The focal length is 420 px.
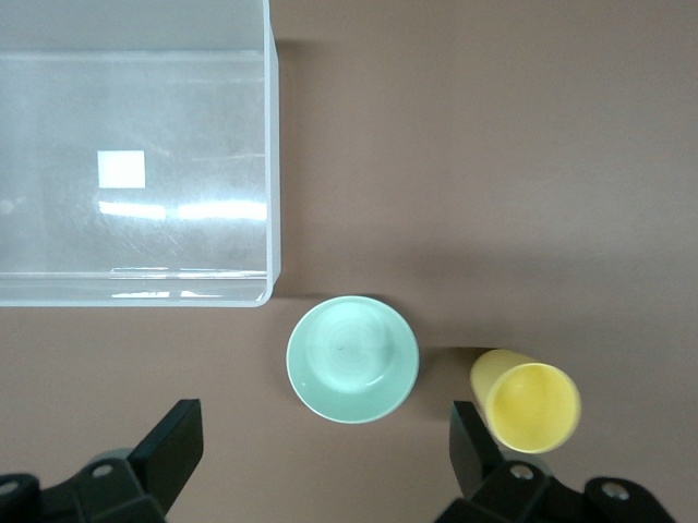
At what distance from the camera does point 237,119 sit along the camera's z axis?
407 mm

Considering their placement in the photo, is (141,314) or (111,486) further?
(141,314)

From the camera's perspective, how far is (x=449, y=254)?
418mm

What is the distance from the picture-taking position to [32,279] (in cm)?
41.6

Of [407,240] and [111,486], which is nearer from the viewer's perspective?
[111,486]

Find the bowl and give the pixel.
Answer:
(351,359)

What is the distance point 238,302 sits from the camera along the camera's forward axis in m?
0.32

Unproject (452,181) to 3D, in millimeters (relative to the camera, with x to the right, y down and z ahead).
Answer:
(97, -83, 412)

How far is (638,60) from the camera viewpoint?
40.4 centimetres

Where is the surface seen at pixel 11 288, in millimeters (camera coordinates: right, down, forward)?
(-317, 20, 389)

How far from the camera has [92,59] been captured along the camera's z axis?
15.75 inches

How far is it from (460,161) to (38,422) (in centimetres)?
50.0

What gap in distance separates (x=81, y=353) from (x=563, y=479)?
512 mm

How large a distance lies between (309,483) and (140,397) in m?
0.19

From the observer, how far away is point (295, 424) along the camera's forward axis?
432mm

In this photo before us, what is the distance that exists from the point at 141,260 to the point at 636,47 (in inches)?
20.64

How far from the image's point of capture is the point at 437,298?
42.2cm

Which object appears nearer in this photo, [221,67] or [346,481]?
[221,67]
